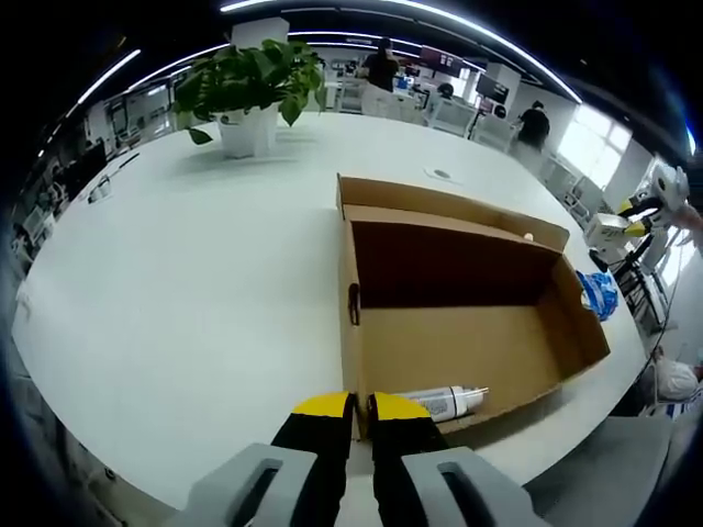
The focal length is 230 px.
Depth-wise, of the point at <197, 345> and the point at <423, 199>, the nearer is the point at <197, 345>.
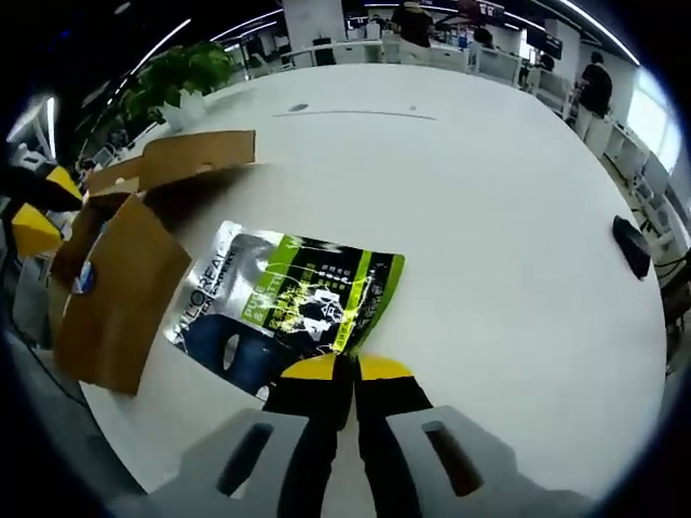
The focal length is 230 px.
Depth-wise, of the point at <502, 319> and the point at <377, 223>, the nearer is the point at <502, 319>.
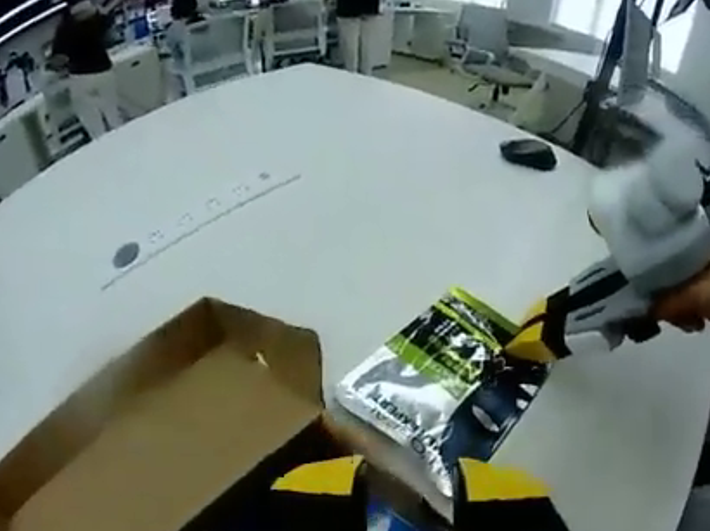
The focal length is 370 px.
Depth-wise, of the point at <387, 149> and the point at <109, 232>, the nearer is the point at <109, 232>.
